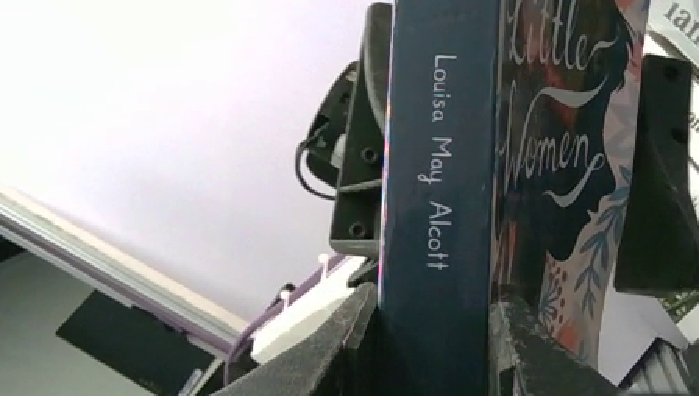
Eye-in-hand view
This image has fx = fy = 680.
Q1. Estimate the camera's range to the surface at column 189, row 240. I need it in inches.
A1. Approx. 35.6in.

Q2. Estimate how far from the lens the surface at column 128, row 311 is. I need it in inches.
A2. Approx. 39.4in.

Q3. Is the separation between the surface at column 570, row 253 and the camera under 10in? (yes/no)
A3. Yes.

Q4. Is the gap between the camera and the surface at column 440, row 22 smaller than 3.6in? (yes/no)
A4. No.

